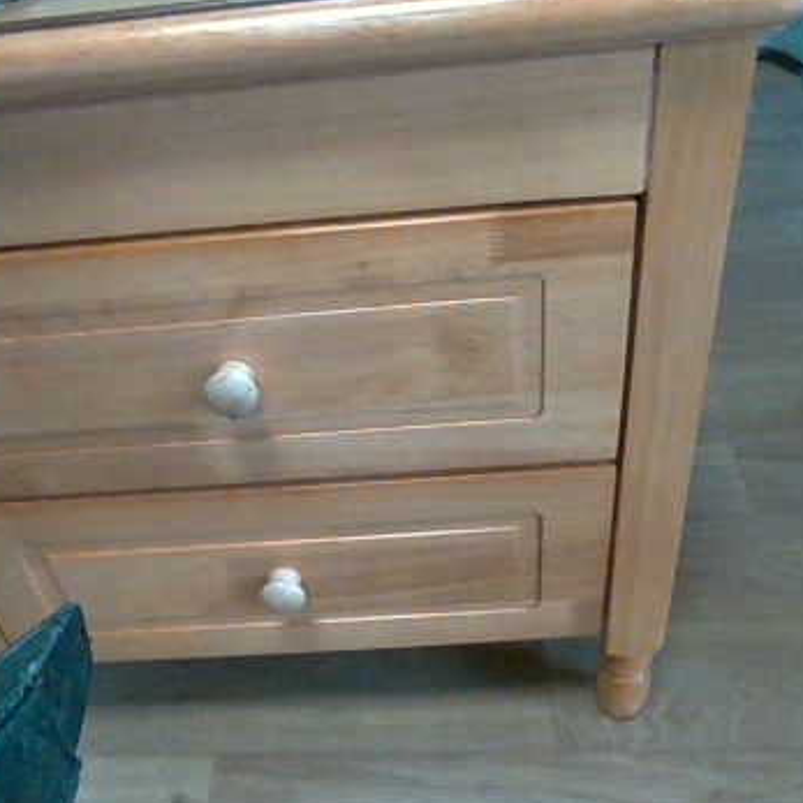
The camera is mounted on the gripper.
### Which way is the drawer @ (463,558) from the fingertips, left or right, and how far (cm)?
The left/right gap between the gripper fingers and the drawer @ (463,558) measures 4.0 cm right.

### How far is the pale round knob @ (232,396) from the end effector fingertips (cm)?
Distance from the fingertips to the pale round knob @ (232,396): 33.2 cm.

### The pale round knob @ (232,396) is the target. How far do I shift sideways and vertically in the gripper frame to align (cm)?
The in-plane displacement from the gripper axis to the pale round knob @ (232,396) amounts to 7.5 cm left and 13.2 cm down.

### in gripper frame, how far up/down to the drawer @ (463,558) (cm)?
The up/down offset of the drawer @ (463,558) from the tool axis, in gripper coordinates, is 26.0 cm down.

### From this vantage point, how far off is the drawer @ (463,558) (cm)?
The drawer @ (463,558) is at a depth of 52.3 cm.

